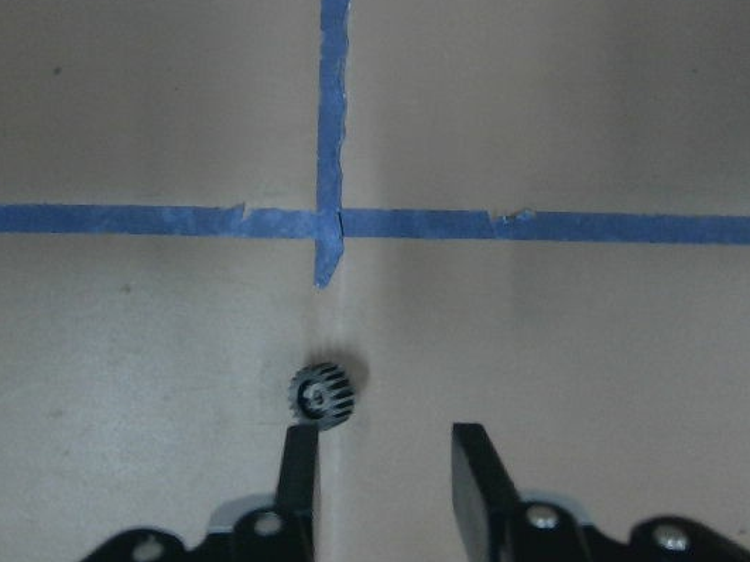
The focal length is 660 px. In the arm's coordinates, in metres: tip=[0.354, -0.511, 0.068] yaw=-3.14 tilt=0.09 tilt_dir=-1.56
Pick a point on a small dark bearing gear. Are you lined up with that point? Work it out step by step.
Small dark bearing gear: pixel (322, 396)
Spot straight below the gripper: (370, 386)
Gap right in the image: about -0.017 m
Gap up in the image: about -0.003 m
Image right, in the arm's axes = (cos(yaw), sin(yaw)) = (cos(-3.14), sin(-3.14)) = (-1.000, -0.002)
Image up, in the arm's axes = (-sin(yaw), cos(yaw)) = (0.002, -1.000)
Move = gap right * image right + gap up * image up = -0.017 * (-1.000, -0.002) + (-0.003) * (0.002, -1.000) = (0.017, 0.003) m
Target = tip + move = (0.354, -0.511) + (0.017, 0.003) = (0.371, -0.508) m
Distance to move = sqrt(0.017^2 + 0.003^2) = 0.017 m
Lined up (within 0.02 m)? 0.017 < 0.02, so yes
